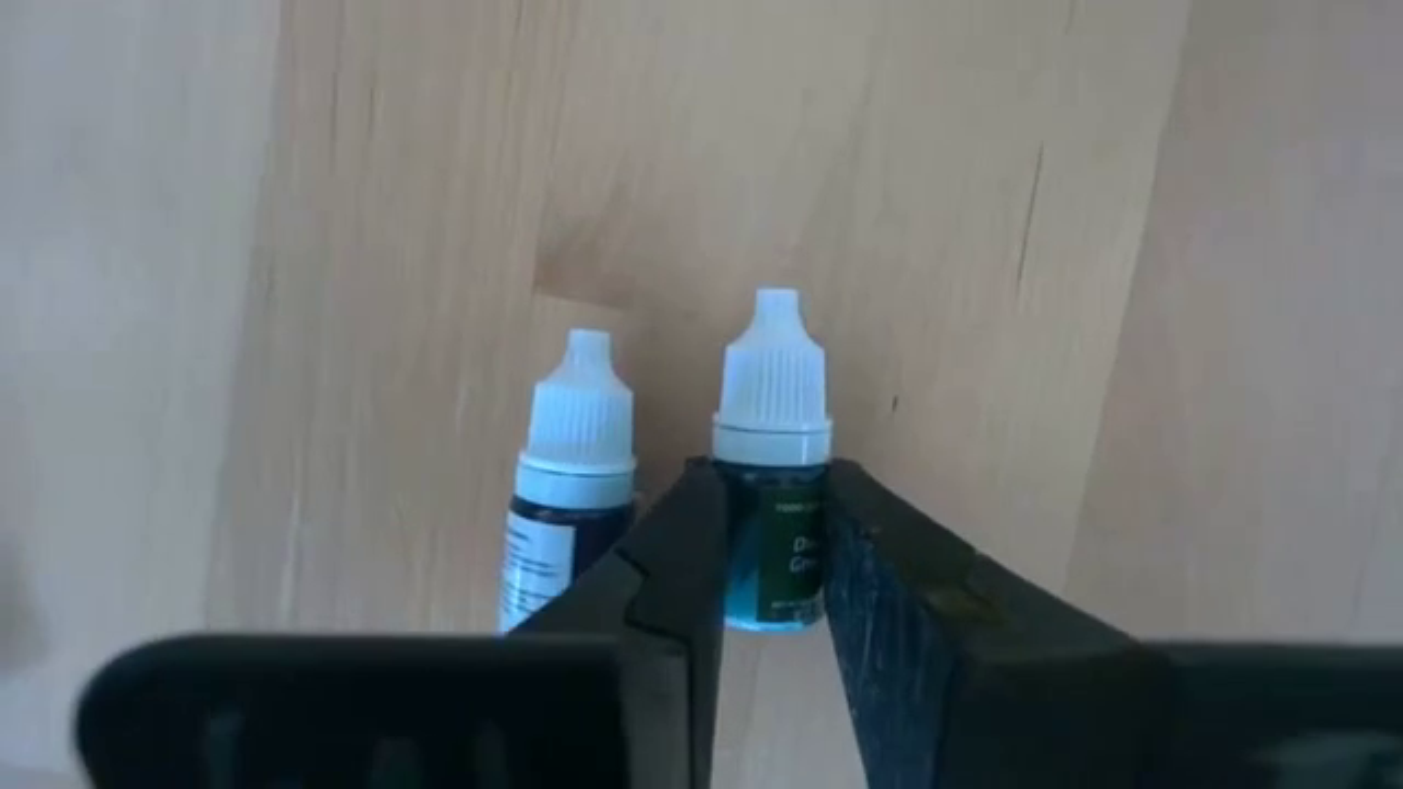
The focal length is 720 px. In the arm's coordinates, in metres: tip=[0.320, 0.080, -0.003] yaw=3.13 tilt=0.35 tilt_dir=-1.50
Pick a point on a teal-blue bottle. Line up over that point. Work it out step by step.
Teal-blue bottle: pixel (772, 494)
Going straight down, the gripper lands at: (767, 516)
Gap right in the image ~ 0.000 m
Gap up in the image ~ 0.005 m
Image right, in the arm's axes = (cos(yaw), sin(yaw)) = (cos(3.13), sin(3.13)) = (-1.000, 0.012)
Image up, in the arm's axes = (-sin(yaw), cos(yaw)) = (-0.012, -1.000)
Move = gap right * image right + gap up * image up = 0.000 * (-1.000, 0.012) + 0.005 * (-0.012, -1.000) = (0.000, -0.005) m
Goal = tip + move = (0.320, 0.080) + (0.000, -0.005) = (0.320, 0.075) m
Length of the move = sqrt(0.000**2 + (-0.005)**2) = 0.005 m
Lined up before moving (within 0.02 m)? 0.005 < 0.02, so yes
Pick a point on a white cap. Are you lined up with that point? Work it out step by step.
White cap: pixel (568, 494)
Going straight down, the gripper lands at: (767, 516)
Gap right in the image ~ -0.028 m
Gap up in the image ~ 0.005 m
Image right, in the arm's axes = (cos(yaw), sin(yaw)) = (cos(3.13), sin(3.13)) = (-1.000, 0.012)
Image up, in the arm's axes = (-sin(yaw), cos(yaw)) = (-0.012, -1.000)
Move = gap right * image right + gap up * image up = -0.028 * (-1.000, 0.012) + 0.005 * (-0.012, -1.000) = (0.028, -0.005) m
Goal = tip + move = (0.320, 0.080) + (0.028, -0.005) = (0.348, 0.075) m
Length of the move = sqrt(0.028**2 + (-0.005)**2) = 0.028 m
Lined up (within 0.02 m)? 0.028 >= 0.02, so no
